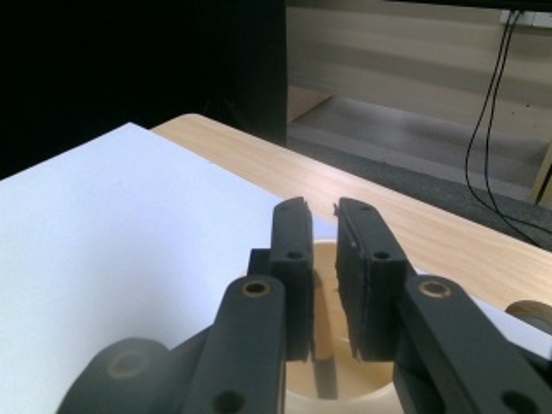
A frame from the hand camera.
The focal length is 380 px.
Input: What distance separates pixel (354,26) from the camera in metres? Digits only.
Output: 1.38
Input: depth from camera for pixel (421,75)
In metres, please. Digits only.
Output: 1.31
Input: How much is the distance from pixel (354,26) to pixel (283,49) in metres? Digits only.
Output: 0.35
